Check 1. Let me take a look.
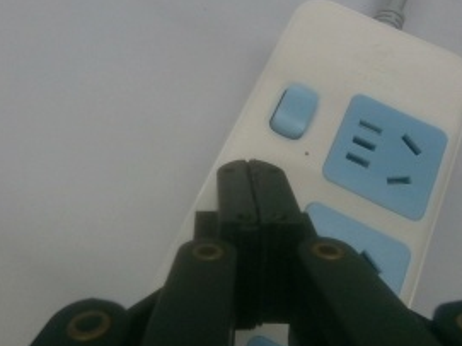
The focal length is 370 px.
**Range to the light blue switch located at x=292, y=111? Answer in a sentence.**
Seen from the camera, the light blue switch located at x=292, y=111 lies at a depth of 12.6 cm.

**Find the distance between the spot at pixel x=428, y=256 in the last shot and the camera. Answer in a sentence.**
The scene depth at the spot at pixel x=428, y=256 in the last shot is 14.9 cm.

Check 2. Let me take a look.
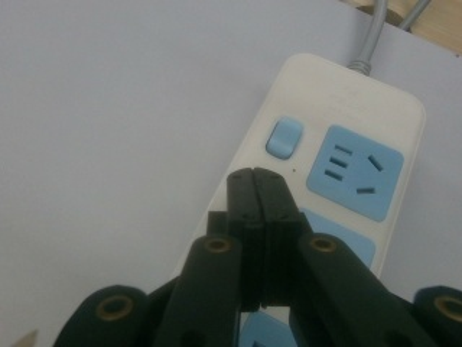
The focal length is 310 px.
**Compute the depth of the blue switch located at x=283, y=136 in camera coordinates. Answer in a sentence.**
The distance between the lens and the blue switch located at x=283, y=136 is 14.0 cm.

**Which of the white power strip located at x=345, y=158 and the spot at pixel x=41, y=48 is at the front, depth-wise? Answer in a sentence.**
Of the two, the white power strip located at x=345, y=158 and the spot at pixel x=41, y=48, the one nearest the camera is the white power strip located at x=345, y=158.

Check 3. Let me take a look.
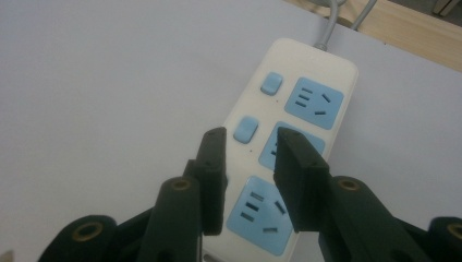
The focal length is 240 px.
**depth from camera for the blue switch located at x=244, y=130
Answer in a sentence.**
The depth of the blue switch located at x=244, y=130 is 15.9 cm.

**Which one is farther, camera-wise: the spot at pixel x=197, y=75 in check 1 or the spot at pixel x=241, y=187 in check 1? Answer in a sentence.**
Comparing how far the spot at pixel x=197, y=75 in check 1 and the spot at pixel x=241, y=187 in check 1 are from the camera, the farther is the spot at pixel x=197, y=75 in check 1.

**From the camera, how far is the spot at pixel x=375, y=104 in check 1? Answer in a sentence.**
The distance between the lens and the spot at pixel x=375, y=104 in check 1 is 13.1 cm.

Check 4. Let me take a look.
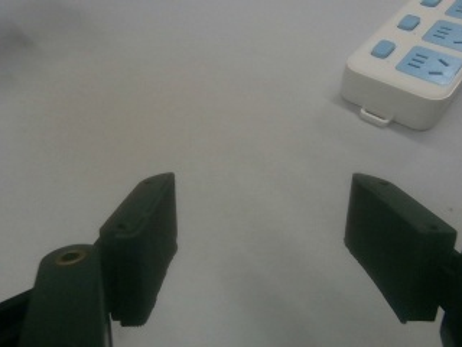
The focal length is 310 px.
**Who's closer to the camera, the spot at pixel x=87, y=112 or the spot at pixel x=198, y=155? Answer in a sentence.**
Measured from the camera, the closer of the spot at pixel x=87, y=112 and the spot at pixel x=198, y=155 is the spot at pixel x=198, y=155.

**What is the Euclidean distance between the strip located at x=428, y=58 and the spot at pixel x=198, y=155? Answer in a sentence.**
The vector from the strip located at x=428, y=58 to the spot at pixel x=198, y=155 has a length of 17.2 cm.

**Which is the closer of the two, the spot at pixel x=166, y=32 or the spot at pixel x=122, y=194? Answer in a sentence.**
In the comparison between the spot at pixel x=166, y=32 and the spot at pixel x=122, y=194, the closer to the camera is the spot at pixel x=122, y=194.

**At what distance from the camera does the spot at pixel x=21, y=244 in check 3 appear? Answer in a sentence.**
From the lens, the spot at pixel x=21, y=244 in check 3 is about 15.6 cm away.

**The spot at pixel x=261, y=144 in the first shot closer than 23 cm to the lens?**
yep

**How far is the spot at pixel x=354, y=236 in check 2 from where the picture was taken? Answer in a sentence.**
The spot at pixel x=354, y=236 in check 2 is at a depth of 12.6 cm.

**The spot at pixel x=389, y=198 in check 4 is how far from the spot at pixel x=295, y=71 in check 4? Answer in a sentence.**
Measured point to point, the spot at pixel x=295, y=71 in check 4 and the spot at pixel x=389, y=198 in check 4 are 20.9 cm apart.

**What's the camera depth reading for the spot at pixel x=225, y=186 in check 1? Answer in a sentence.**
Relative to the camera, the spot at pixel x=225, y=186 in check 1 sits at a depth of 8.8 cm.

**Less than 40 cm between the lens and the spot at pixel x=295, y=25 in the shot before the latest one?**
yep

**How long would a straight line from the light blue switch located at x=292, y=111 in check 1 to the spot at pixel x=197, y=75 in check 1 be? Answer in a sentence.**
A string stretched from the light blue switch located at x=292, y=111 in check 1 to the spot at pixel x=197, y=75 in check 1 would measure 5.5 cm.

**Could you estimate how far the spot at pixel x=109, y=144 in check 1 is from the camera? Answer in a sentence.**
The estimated depth of the spot at pixel x=109, y=144 in check 1 from the camera is 14.9 cm.

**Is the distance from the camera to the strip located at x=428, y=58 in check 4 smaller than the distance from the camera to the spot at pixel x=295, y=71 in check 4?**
yep

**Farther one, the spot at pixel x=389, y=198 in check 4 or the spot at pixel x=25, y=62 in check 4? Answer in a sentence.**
Between the spot at pixel x=389, y=198 in check 4 and the spot at pixel x=25, y=62 in check 4, the more distant from the lens is the spot at pixel x=25, y=62 in check 4.

